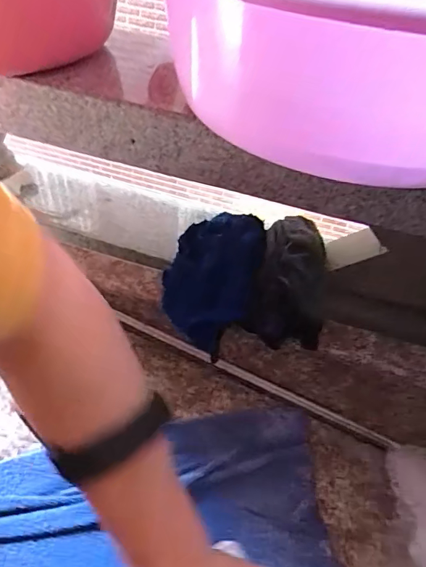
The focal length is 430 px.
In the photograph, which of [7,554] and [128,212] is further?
[128,212]

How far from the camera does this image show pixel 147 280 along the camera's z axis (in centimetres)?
43.4

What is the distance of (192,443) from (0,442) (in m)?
0.17

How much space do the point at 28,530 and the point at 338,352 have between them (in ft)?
0.94

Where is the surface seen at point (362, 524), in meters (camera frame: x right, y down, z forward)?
(0.140, 0.225, 0.402)

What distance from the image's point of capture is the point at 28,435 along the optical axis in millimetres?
367

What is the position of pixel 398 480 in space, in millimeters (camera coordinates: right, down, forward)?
(190, 202, 440)

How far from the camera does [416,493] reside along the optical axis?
1.416ft

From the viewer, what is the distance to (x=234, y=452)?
15.97 inches

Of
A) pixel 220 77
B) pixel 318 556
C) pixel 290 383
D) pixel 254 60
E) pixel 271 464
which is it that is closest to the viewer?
pixel 254 60

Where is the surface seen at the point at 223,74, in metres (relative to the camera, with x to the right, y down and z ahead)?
(0.007, -0.132, 0.272)

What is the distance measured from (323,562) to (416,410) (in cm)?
16.9

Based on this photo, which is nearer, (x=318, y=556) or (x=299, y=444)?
(x=318, y=556)

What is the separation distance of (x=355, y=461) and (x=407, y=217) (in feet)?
0.85

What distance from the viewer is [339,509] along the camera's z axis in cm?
40.4

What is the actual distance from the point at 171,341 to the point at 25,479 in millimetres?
190

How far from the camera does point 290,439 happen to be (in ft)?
1.42

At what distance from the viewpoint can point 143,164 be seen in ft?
1.23

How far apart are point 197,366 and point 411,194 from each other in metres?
0.27

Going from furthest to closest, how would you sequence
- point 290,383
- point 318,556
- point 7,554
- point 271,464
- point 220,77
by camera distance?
point 290,383, point 271,464, point 318,556, point 7,554, point 220,77

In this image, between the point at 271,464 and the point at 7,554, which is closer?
the point at 7,554

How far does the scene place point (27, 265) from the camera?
8.01 inches

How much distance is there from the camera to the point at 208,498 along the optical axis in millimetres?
371
